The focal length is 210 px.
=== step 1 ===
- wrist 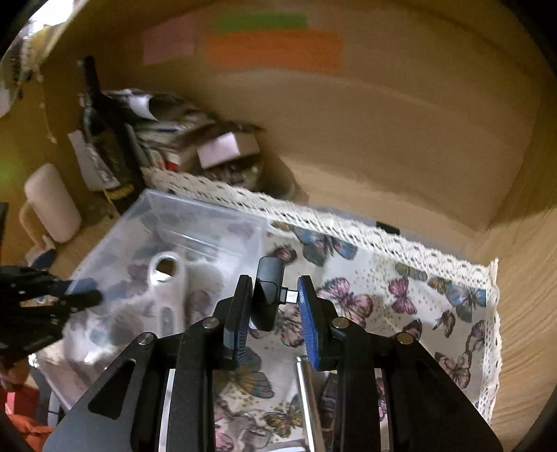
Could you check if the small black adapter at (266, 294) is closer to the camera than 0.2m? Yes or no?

Yes

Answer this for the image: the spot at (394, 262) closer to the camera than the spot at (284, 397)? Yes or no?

No

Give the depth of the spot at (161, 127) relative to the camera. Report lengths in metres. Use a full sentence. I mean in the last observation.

From where the picture was taken, the spot at (161, 127) is about 0.270m away.

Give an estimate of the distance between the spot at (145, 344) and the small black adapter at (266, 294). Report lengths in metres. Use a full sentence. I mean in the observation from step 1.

The distance of the spot at (145, 344) from the small black adapter at (266, 294) is about 0.068m.

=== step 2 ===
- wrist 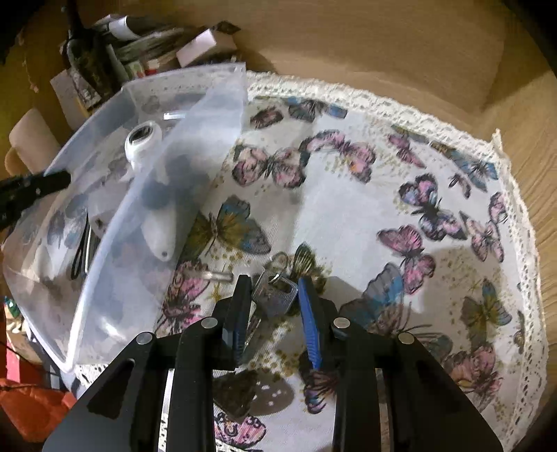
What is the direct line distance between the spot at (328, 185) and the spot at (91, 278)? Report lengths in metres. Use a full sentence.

The real-world distance between the spot at (328, 185) and the spot at (91, 278) is approximately 0.176m.

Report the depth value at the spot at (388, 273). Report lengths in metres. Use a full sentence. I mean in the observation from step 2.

The spot at (388, 273) is at a depth of 0.135m.

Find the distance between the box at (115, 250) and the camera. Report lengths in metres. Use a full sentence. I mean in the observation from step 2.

The range from the camera to the box at (115, 250) is 0.079m.

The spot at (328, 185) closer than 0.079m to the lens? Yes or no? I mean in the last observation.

No

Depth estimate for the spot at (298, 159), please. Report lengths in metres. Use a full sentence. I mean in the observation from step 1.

The camera's distance to the spot at (298, 159) comes out to 0.337m.

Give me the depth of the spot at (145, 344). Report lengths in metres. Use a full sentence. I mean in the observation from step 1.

The range from the camera to the spot at (145, 344) is 0.060m.

